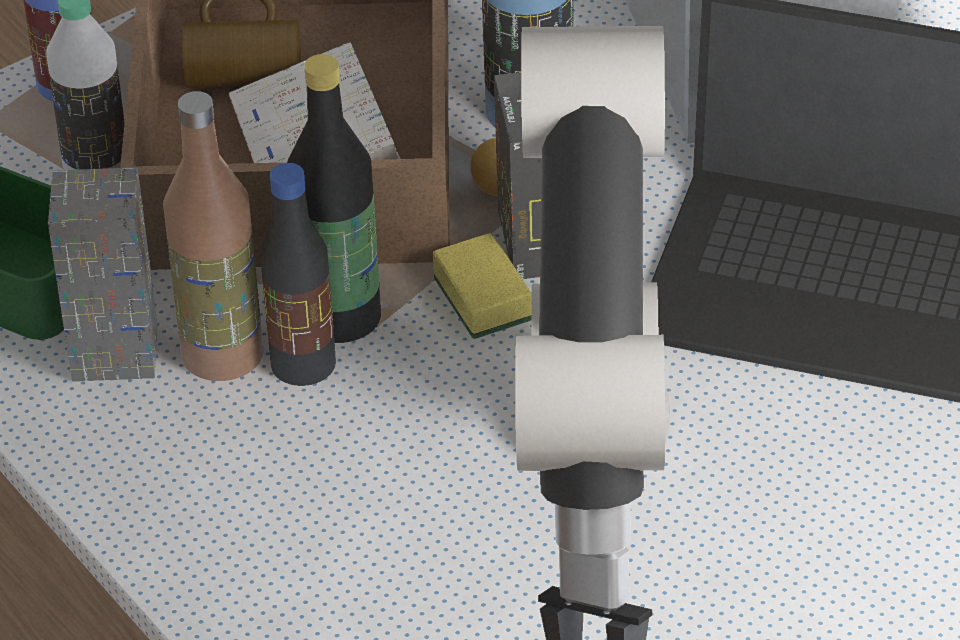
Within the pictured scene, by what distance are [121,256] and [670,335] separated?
1.670ft

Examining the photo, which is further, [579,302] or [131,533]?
[131,533]

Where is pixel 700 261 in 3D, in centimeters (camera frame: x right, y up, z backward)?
(20.6, 5.5, -331.1)

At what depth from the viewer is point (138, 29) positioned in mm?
3411

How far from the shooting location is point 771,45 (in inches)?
129.32

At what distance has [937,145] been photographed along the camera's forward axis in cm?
329.4

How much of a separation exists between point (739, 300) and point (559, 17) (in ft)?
1.091

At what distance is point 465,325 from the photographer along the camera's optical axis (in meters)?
3.268

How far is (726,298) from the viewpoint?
3.274 m

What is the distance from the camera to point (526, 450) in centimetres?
260.2

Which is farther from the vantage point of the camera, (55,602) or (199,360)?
(55,602)

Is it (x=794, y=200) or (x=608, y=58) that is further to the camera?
(x=794, y=200)

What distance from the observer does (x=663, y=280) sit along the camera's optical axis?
329.4 cm

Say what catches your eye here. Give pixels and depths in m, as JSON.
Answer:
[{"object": "bottle", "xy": [85, 90], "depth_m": 3.351}]

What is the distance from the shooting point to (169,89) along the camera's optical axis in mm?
3527

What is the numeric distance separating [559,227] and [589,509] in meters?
0.216

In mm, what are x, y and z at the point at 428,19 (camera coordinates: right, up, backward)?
(-52, 306, -3595)

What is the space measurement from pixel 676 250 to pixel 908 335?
0.786ft
